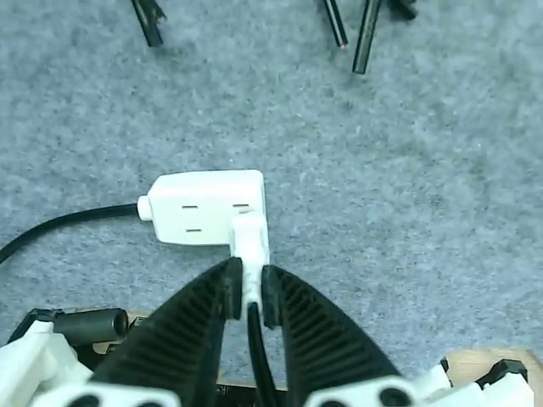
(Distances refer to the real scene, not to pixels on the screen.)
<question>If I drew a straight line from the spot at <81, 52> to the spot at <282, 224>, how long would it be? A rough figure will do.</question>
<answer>It's about 11 centimeters.</answer>
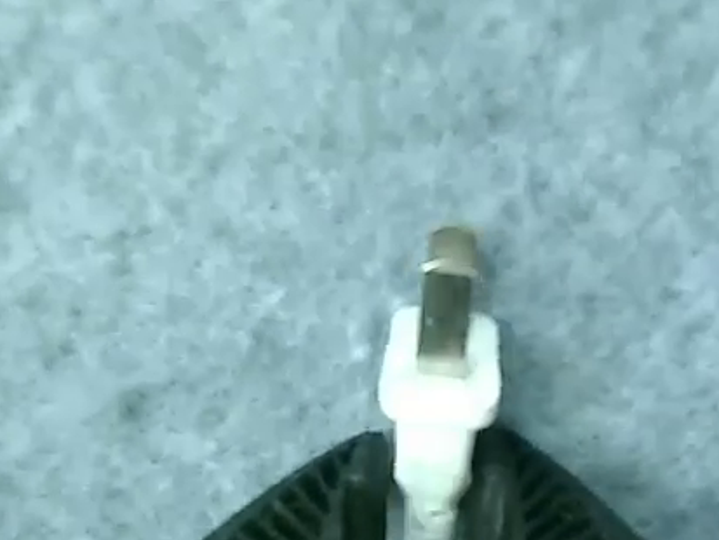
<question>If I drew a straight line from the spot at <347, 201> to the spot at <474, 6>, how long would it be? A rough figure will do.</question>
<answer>It's about 3 centimeters.</answer>
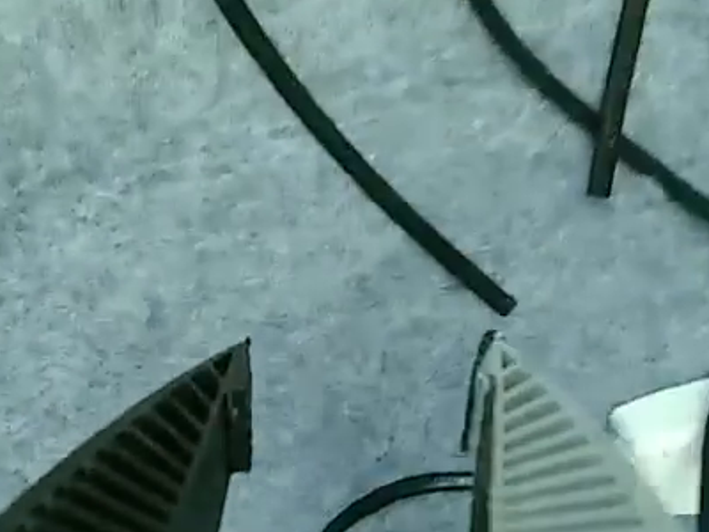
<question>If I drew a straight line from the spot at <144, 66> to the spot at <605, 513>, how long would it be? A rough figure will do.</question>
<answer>It's about 13 centimeters.</answer>
